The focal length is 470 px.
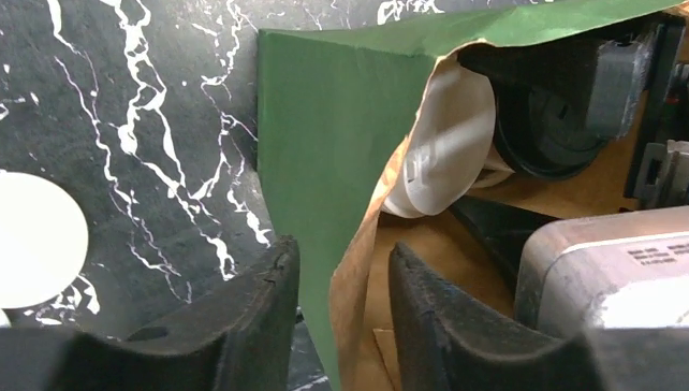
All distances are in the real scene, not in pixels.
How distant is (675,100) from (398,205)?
0.393 feet

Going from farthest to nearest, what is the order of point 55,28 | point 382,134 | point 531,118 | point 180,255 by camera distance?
point 180,255
point 55,28
point 531,118
point 382,134

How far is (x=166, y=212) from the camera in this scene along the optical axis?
0.36 m

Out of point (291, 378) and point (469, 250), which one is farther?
point (291, 378)

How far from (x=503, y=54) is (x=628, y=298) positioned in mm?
132

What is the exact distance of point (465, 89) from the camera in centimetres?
21.8

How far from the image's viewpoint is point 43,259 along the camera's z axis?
323mm

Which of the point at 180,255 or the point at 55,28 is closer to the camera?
the point at 55,28

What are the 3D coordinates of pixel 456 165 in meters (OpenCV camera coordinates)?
(0.058, -0.015, 0.237)

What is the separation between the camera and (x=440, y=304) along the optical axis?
88mm

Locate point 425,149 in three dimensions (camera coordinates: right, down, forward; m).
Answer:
(0.038, -0.022, 0.219)

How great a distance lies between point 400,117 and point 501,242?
11.7 centimetres

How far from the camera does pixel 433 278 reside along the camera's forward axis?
104mm

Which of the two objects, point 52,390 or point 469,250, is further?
point 469,250

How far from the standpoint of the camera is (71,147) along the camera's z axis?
329 millimetres

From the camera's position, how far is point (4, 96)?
310 mm

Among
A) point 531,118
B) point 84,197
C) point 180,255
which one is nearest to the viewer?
point 531,118

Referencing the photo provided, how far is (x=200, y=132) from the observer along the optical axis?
0.35 metres

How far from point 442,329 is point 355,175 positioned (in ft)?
0.25

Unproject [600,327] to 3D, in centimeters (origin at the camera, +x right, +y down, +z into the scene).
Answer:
(4.1, 2.1, 7.3)

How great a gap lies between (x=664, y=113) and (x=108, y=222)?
34.9cm

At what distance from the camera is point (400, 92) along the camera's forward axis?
120 millimetres
